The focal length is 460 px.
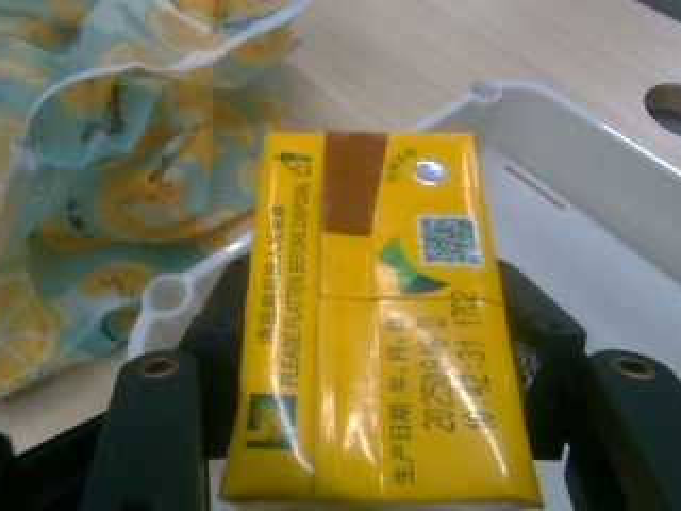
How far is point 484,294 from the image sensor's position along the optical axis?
74 millimetres

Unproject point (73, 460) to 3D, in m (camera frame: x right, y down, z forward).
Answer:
(-0.037, 0.029, 0.063)

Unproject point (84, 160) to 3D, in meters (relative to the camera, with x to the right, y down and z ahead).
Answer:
(-0.075, -0.028, 0.131)

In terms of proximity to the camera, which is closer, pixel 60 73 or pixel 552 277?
pixel 60 73

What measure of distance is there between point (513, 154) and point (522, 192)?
2.1cm

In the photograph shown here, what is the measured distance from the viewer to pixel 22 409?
0.164 m

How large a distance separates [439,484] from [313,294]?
0.105 feet

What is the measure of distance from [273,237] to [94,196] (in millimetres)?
105

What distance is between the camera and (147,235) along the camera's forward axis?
0.547ft

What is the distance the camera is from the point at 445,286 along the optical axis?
0.243 ft

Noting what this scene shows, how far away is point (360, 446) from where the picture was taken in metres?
0.064

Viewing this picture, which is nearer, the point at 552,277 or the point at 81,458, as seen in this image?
the point at 81,458

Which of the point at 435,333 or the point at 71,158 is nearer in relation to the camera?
the point at 435,333

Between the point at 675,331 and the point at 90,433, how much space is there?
0.708 ft

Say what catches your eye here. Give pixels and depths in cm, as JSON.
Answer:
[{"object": "yellow drink carton", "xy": [373, 320], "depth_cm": 7.2}, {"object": "bag", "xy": [32, 182], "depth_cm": 12.7}]

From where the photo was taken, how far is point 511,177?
232 millimetres

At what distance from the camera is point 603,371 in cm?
6.8

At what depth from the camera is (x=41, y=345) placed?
0.507ft
